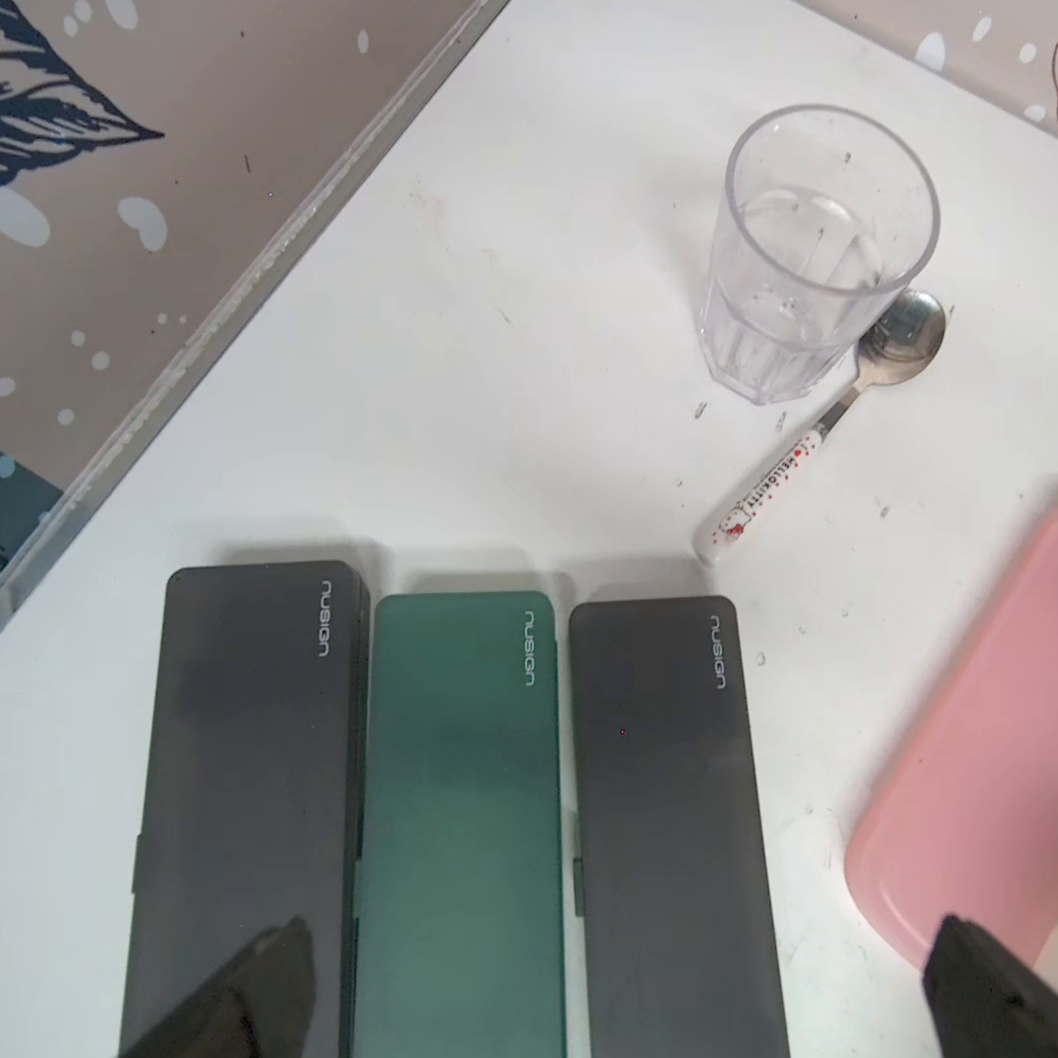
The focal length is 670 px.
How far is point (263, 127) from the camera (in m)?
0.338
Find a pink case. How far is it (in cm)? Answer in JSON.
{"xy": [1000, 797], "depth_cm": 27.1}
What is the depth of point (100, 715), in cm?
25.8
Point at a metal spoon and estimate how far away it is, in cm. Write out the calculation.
Pixel: (901, 344)
Endpoints: (707, 562), (937, 302)
Size in the image = sqrt((937 - 707)^2 + (562 - 302)^2) = 347 px
True size ≈ 16.5 cm
Distance from the camera = focal length * true size / size in the image = 670 * 16.5 / 347 = 31.9 cm
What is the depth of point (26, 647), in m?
0.262
